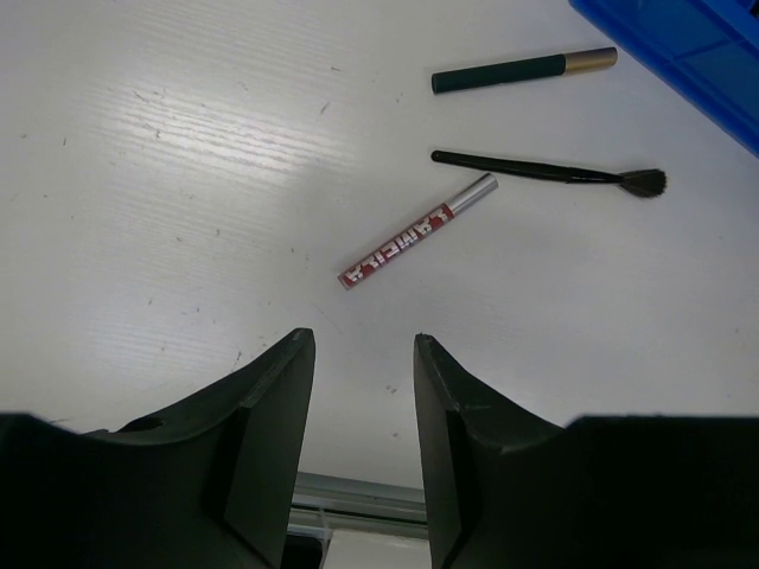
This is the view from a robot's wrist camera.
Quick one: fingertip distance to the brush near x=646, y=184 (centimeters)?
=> 29.4
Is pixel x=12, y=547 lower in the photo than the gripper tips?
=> yes
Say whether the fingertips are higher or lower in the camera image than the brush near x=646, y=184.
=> lower
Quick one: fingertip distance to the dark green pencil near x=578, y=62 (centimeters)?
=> 28.1
